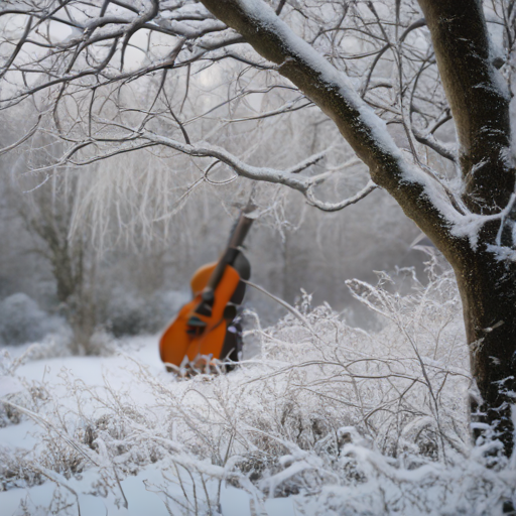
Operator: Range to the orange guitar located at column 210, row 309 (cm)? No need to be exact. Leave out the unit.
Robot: 318
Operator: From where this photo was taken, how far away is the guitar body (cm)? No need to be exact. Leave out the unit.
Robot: 318
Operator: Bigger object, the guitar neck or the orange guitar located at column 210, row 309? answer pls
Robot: orange guitar
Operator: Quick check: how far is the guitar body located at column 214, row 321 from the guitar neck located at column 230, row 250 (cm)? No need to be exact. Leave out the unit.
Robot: 40
